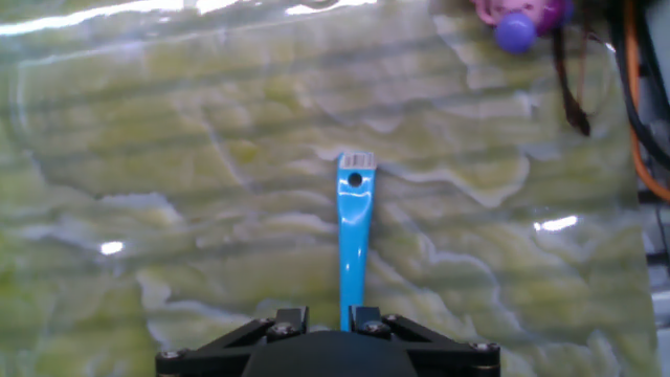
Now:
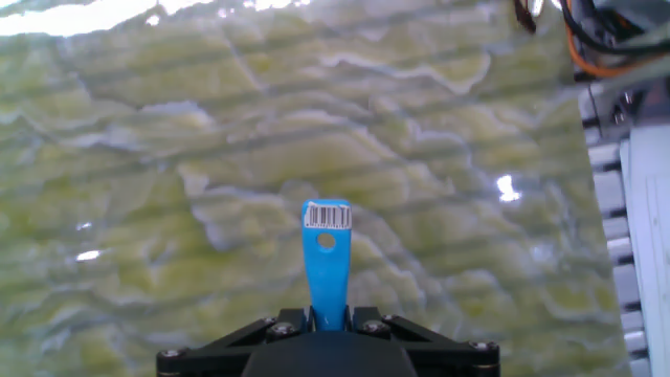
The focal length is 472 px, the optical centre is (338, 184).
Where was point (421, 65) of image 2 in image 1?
[440, 167]
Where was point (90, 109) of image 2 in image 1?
[43, 195]
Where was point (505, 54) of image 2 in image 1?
[548, 160]
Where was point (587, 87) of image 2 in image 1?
[655, 211]
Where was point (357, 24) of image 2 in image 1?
[364, 112]
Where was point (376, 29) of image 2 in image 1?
[386, 119]
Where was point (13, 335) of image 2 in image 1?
out of view
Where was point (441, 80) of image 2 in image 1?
[464, 187]
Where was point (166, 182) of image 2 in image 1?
[121, 289]
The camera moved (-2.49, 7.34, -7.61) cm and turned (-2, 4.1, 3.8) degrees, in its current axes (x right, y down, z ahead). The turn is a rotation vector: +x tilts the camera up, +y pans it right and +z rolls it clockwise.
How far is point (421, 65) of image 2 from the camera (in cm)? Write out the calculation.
Same point in image 1: (440, 167)
Lens distortion: small
Without the rotation = (440, 167) rotated by (2, -4.1, -3.8) degrees = (403, 145)
Parallax in y = 145 - 65 = 80 px
Pixels from centre = 145 - 184 = -39 px
Depth = (focal length * move down - pixels from centre * move ahead) / parallax = (472 * 7.34 - (-39) * (-7.61)) / 80 = (3464.48 - 296.79) / 80 = 3167.69 / 80 = 39.6 cm
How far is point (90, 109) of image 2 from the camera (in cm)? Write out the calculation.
Same point in image 1: (43, 195)
Lens distortion: small
Without the rotation = (43, 195) rotated by (2, -4.1, -3.8) degrees = (-5, 200)
Parallax in x = -5 - 90 = -95 px
Pixels from centre = -5 - 338 = -343 px
Depth = (focal length * move right - pixels from centre * move ahead) / parallax = (472 * (-2.49) - (-343) * (-7.61)) / (-95) = (-1175.28 - 2610.23) / (-95) = -3785.51 / (-95) = 39.8 cm
